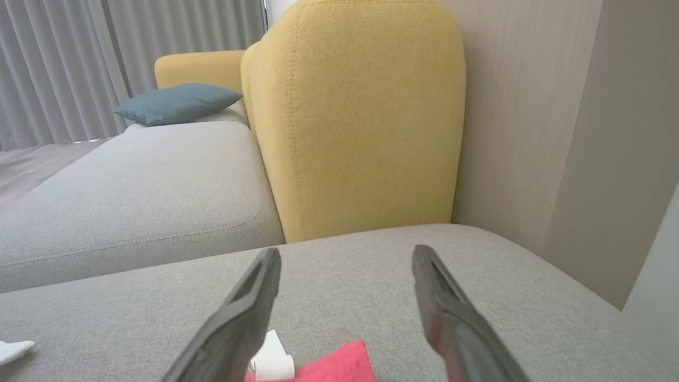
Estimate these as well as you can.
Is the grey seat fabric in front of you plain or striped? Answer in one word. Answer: Plain
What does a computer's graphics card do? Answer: It processes and renders the images shown on a display.
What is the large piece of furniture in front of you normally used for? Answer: It is normally used for sitting or lounging on.
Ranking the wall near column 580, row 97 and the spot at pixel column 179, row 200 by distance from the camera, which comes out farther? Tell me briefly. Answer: My answer is the spot at pixel column 179, row 200.
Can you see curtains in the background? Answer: Yes, there are grey curtains in the background on the left.
